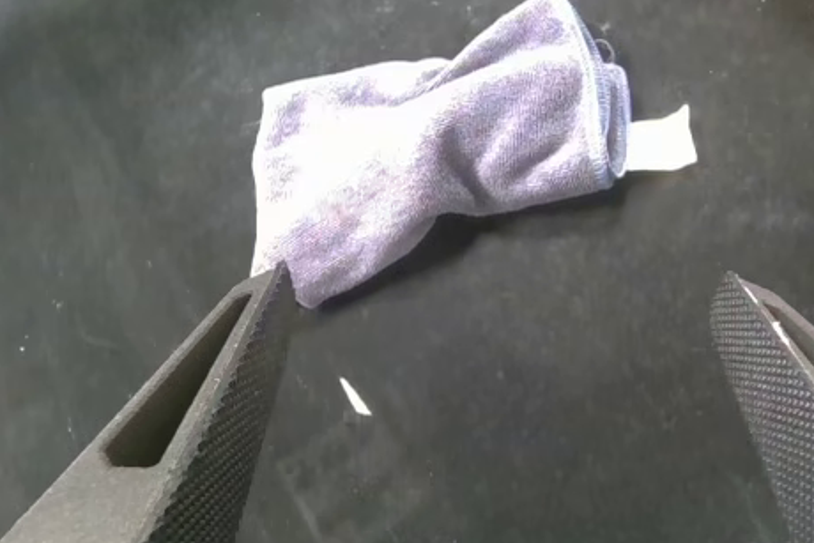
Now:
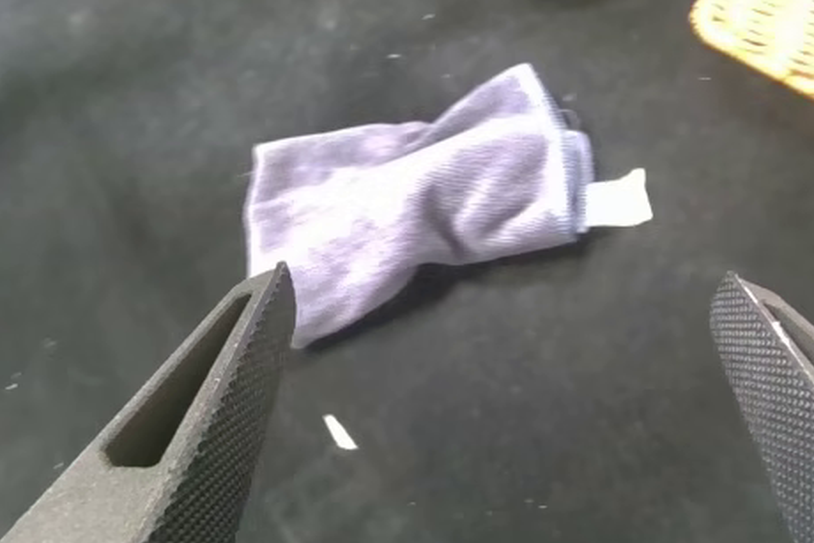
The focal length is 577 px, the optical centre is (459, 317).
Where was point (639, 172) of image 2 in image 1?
[684, 108]
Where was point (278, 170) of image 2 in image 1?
[286, 116]
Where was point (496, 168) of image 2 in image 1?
[523, 105]
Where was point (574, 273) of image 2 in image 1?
[610, 222]
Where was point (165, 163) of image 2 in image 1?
[170, 112]
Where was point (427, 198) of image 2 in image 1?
[445, 141]
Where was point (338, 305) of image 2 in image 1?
[351, 260]
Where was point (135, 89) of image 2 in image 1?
[138, 34]
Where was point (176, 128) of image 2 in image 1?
[181, 74]
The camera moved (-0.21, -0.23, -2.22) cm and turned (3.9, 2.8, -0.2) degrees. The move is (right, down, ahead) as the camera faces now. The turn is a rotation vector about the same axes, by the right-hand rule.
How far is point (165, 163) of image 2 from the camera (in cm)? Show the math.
In image 1: (170, 112)
Lens distortion: small
Without the rotation = (170, 112) rotated by (-3.9, -2.8, 0.2) degrees = (141, 150)
Parallax in x = 141 - 165 = -24 px
Pixels from centre = 141 - 459 = -318 px
Depth = (focal length * move right - pixels from centre * move ahead) / parallax = (577 * (-0.21) - (-318) * (-2.22)) / (-24) = (-121.17 - 705.96) / (-24) = -827.13 / (-24) = 34.5 cm
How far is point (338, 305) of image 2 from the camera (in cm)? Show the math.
In image 1: (351, 260)
Lens distortion: small
Without the rotation = (351, 260) rotated by (-3.9, -2.8, 0.2) degrees = (322, 299)
Parallax in x = 322 - 338 = -16 px
Pixels from centre = 322 - 459 = -137 px
Depth = (focal length * move right - pixels from centre * move ahead) / parallax = (577 * (-0.21) - (-137) * (-2.22)) / (-16) = (-121.17 - 304.14) / (-16) = -425.31 / (-16) = 26.6 cm
